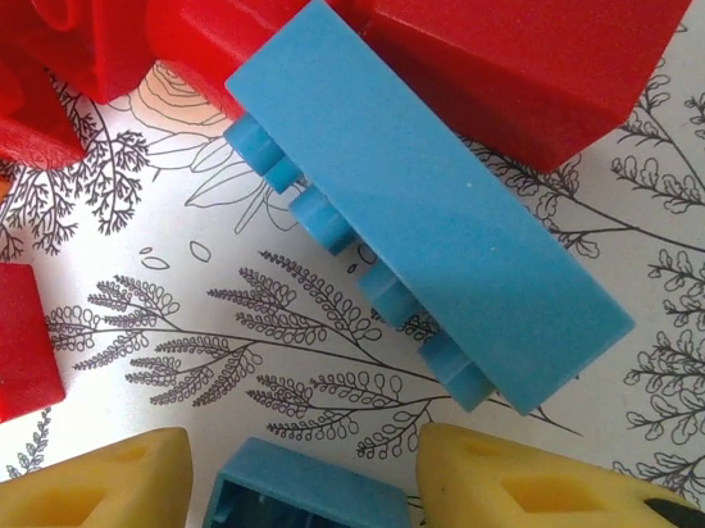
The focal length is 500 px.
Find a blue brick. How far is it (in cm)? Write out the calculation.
Pixel: (527, 319)
Opposite edges: (254, 56), (566, 382)
Size in pixels = sqrt((566 - 254)**2 + (382 - 56)**2) = 451 px
Real size ~ 6.2 cm
Distance = focal length * real size / size in pixels = 500 * 6.2 / 451 = 6.9 cm
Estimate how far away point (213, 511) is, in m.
0.083
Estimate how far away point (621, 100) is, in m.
0.066
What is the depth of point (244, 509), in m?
0.091
